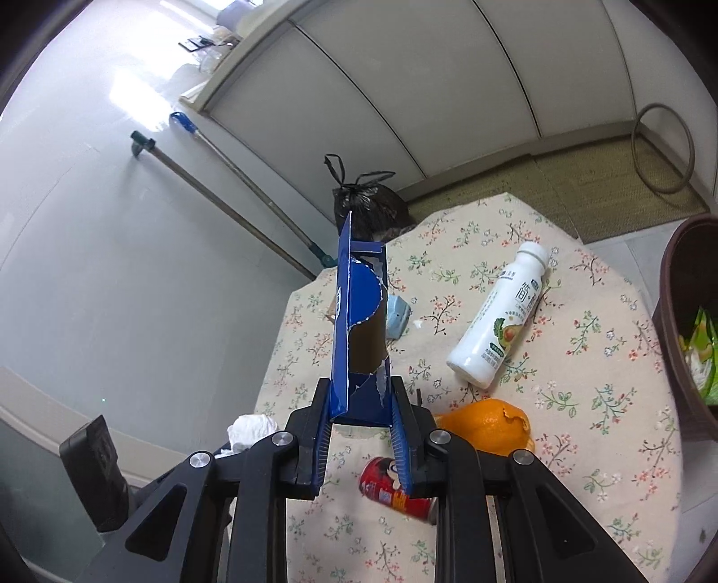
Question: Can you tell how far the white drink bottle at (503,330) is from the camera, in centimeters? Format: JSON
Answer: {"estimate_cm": 23.4}

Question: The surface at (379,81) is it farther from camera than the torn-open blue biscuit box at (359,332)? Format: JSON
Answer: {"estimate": true}

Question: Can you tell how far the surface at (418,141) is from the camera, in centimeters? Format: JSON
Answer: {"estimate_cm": 67.4}

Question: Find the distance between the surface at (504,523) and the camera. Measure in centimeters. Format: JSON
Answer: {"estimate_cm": 5.2}

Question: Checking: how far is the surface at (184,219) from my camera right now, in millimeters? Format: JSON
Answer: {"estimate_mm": 536}

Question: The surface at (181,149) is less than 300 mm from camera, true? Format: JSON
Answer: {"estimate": false}

